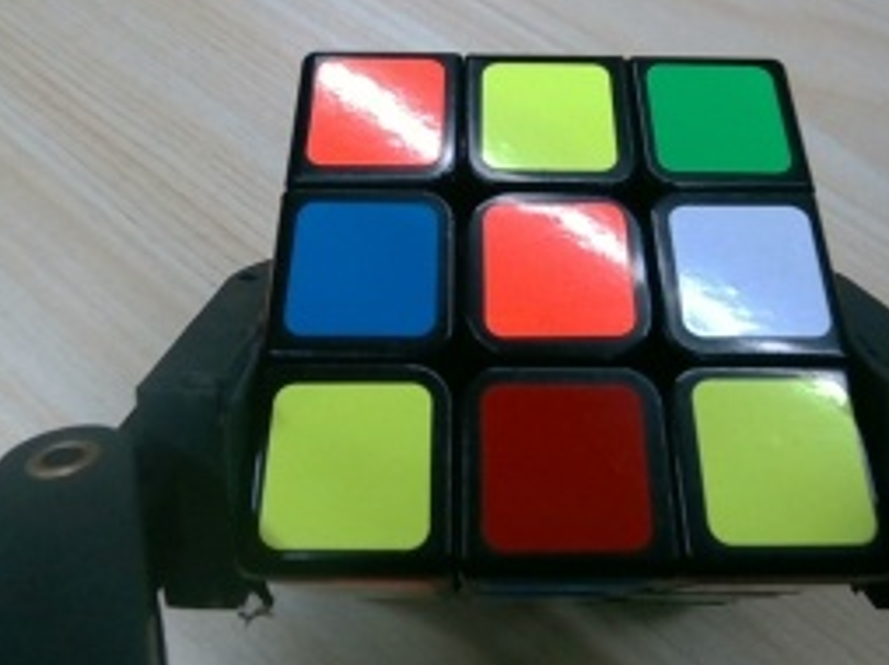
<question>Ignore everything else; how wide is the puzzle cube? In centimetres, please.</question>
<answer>About 5.1 cm.</answer>
